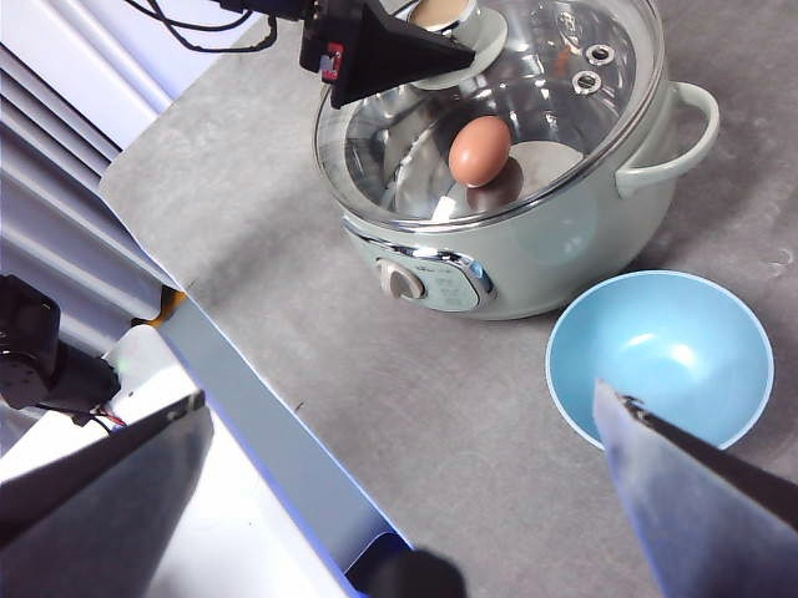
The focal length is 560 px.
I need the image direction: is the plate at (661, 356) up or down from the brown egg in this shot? down
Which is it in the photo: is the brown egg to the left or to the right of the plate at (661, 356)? left
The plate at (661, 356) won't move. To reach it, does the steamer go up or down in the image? down
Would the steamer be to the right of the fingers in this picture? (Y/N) Y
